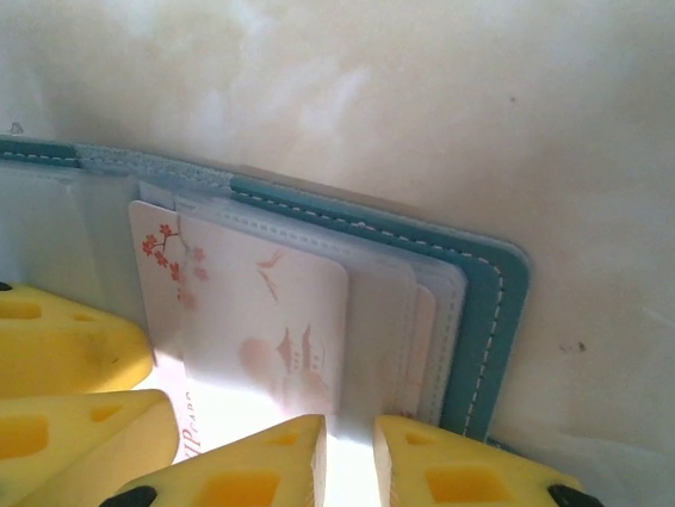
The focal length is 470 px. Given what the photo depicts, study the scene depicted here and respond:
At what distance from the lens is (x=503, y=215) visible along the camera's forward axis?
7.2 centimetres

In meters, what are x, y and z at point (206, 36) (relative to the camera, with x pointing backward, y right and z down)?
(-0.086, -0.024, -0.039)

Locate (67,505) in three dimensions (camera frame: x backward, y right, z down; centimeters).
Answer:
(-7.0, -4.0, 3.8)

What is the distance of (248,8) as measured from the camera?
8.0 cm

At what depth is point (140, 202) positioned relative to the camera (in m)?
0.10

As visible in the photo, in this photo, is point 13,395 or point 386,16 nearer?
point 386,16

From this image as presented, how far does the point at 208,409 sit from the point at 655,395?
0.308ft

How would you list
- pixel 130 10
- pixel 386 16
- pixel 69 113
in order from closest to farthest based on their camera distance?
1. pixel 386 16
2. pixel 130 10
3. pixel 69 113

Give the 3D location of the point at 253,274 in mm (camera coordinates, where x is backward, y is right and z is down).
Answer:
(-92, -16, 4)

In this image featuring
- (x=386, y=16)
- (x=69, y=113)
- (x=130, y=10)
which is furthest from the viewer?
(x=69, y=113)

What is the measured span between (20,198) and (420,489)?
0.364 ft

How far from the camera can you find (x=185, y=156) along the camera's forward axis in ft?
0.33

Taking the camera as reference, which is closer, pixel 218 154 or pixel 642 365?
pixel 642 365

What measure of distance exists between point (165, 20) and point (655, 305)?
0.10 metres

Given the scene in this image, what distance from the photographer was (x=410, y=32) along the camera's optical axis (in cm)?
6.8

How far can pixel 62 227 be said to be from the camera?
112 millimetres

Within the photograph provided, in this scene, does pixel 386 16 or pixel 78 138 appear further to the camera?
pixel 78 138

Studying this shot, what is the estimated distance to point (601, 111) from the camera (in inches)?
2.36

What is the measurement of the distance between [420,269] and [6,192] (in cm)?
10.3

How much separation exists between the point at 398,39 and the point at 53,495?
8.3 cm

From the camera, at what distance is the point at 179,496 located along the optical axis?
62mm

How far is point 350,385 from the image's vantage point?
0.301 feet

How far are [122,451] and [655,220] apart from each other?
0.300 ft
